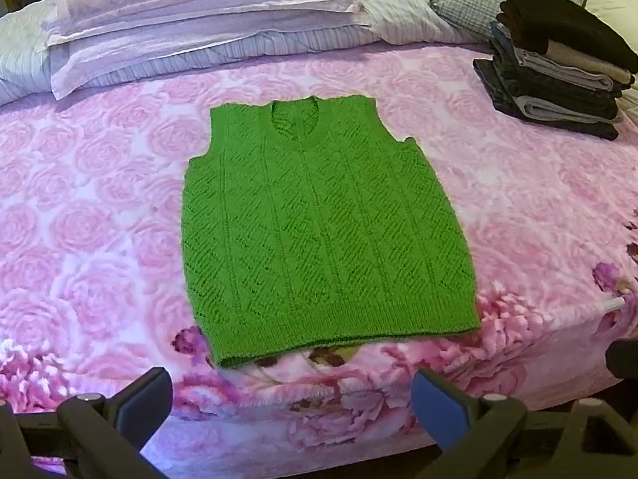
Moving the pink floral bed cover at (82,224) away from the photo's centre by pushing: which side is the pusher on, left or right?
right
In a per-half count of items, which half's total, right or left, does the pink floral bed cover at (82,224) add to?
left
